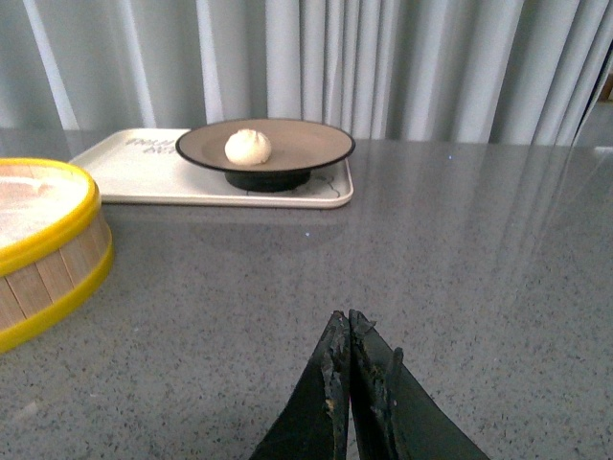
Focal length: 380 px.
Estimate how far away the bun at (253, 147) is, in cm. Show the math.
Real size ≈ 6.0 cm
Endpoints: (224, 147), (271, 147)
Size in the image = 271 - 224 = 47 px
Distance = focal length * real size / size in the image = 380 * 6.0 / 47 = 48.5 cm
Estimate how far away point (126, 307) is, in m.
0.29
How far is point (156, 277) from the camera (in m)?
0.32
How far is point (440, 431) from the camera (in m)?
0.06
